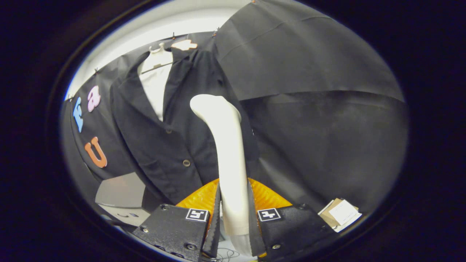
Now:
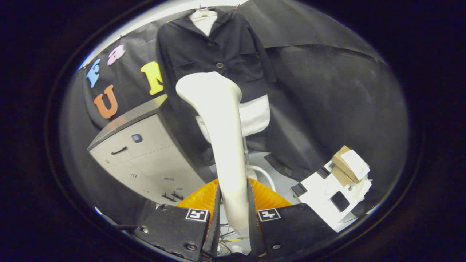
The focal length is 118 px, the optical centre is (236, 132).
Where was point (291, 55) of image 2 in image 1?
[280, 109]
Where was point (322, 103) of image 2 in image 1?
[316, 163]
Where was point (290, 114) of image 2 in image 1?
[282, 170]
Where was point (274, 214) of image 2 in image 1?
on the gripper
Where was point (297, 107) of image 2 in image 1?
[288, 165]
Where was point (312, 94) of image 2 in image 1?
[304, 154]
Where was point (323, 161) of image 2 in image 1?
[320, 207]
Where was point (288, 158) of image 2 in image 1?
hidden
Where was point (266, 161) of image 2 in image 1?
hidden
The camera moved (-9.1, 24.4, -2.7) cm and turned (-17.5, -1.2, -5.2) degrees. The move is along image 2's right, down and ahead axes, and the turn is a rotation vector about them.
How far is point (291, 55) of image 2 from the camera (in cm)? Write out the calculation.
Same point in image 1: (280, 109)
Lens distortion: too large to triangulate
Estimated depth ≈ 46.4 cm
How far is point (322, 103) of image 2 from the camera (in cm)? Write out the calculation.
Same point in image 1: (316, 163)
Lens distortion: too large to triangulate
Estimated depth ≈ 49.5 cm
